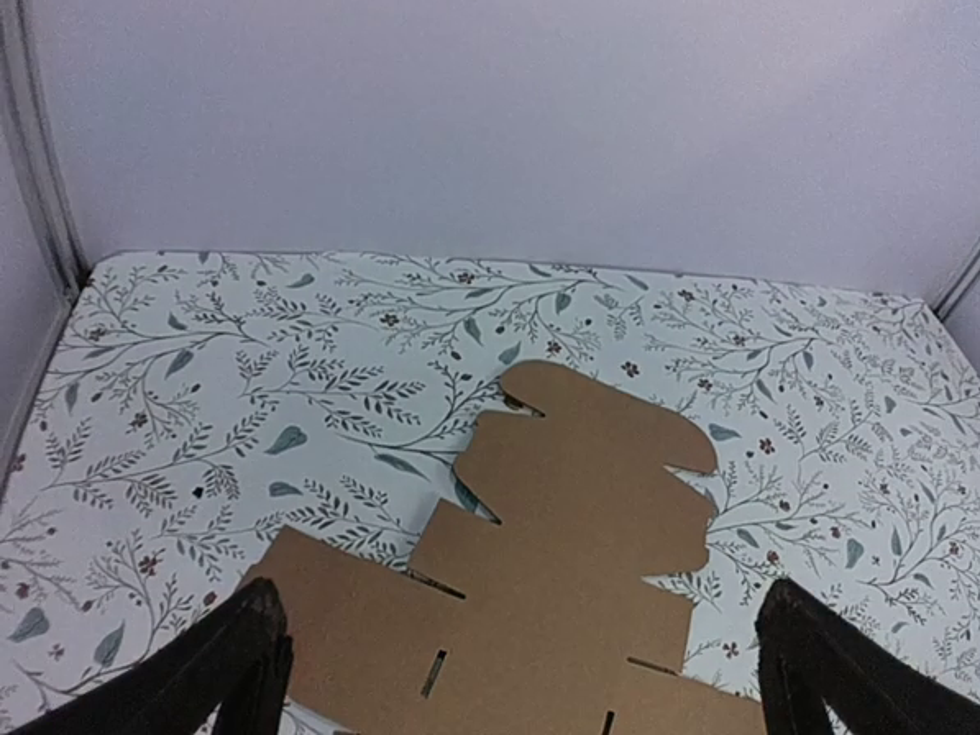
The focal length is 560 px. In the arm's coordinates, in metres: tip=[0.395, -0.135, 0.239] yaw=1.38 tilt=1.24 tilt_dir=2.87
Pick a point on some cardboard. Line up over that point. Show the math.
Cardboard: at (522, 627)
Where the gripper would land: (427, 724)
Offset right in the picture ~ 0.053 m
Offset up in the picture ~ 0.063 m
Picture right, in the arm's axes = (cos(yaw), sin(yaw)) = (cos(1.38), sin(1.38)) = (0.190, 0.982)
Picture up, in the arm's axes = (-sin(yaw), cos(yaw)) = (-0.982, 0.190)
Move = offset right * picture right + offset up * picture up = 0.053 * (0.190, 0.982) + 0.063 * (-0.982, 0.190) = (-0.052, 0.064) m
New position = tip + move = (0.395, -0.135) + (-0.052, 0.064) = (0.343, -0.071) m
Distance to move = sqrt((-0.052)**2 + 0.064**2) = 0.082 m
Lined up before the move (within 0.02 m)? 0.082 >= 0.02, so no
